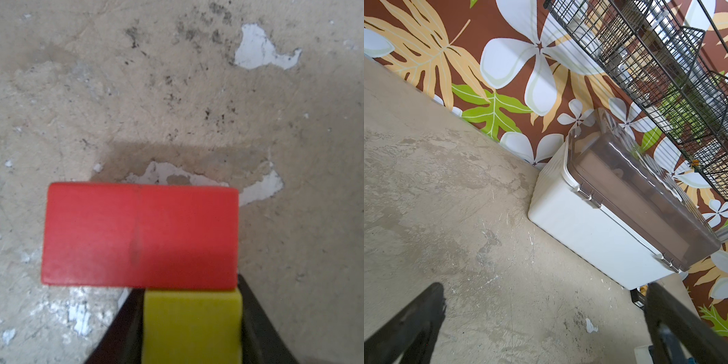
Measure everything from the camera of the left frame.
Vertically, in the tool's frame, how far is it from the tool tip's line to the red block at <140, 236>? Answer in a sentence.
It's 3 cm up.
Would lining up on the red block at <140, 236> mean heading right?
No
